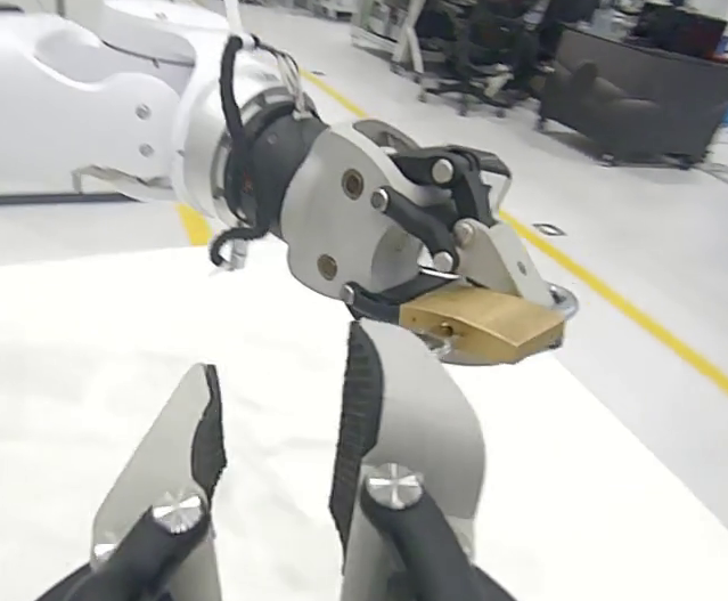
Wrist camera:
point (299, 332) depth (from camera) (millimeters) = 550
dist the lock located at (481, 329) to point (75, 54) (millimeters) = 244
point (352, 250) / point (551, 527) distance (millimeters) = 289
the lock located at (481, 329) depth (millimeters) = 203
